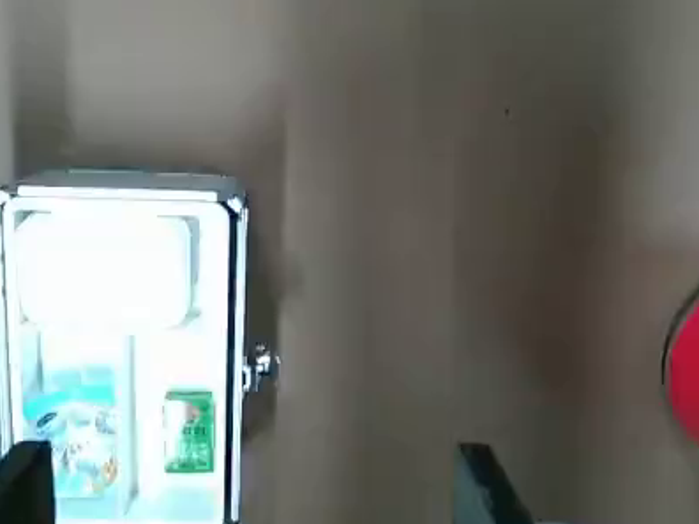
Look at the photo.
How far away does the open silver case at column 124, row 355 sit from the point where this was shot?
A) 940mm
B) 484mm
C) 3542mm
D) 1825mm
B)
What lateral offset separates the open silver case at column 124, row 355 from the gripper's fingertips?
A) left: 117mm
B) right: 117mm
A)
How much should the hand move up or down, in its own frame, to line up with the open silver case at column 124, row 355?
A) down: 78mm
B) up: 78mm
A)
